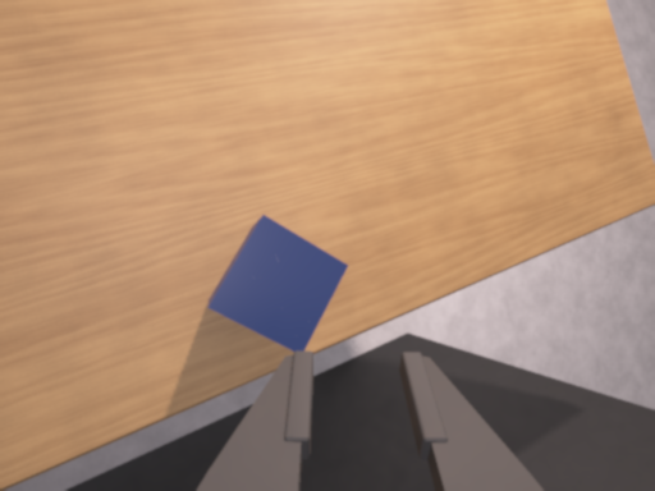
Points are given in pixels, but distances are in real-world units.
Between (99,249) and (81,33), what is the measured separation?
4.58 inches

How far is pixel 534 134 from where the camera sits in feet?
0.936

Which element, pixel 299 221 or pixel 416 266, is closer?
pixel 299 221

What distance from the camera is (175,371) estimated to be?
7.61 inches

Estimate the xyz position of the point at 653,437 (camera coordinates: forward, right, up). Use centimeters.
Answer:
(37.3, 34.1, -20.1)

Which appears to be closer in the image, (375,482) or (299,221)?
(299,221)

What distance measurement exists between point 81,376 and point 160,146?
0.127 m

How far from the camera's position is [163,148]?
199 mm

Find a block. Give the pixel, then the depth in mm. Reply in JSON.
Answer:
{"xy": [278, 285], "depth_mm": 165}

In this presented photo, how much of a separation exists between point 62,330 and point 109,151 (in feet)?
0.312

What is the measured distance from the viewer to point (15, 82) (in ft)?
0.590

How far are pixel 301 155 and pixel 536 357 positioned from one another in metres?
1.110

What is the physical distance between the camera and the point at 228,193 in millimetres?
208

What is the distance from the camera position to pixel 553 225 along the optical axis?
0.935 feet

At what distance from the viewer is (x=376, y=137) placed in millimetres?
241

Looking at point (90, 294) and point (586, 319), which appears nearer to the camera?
point (90, 294)

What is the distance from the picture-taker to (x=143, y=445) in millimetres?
723

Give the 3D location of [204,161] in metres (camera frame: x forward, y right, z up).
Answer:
(0.205, -0.071, 0.048)
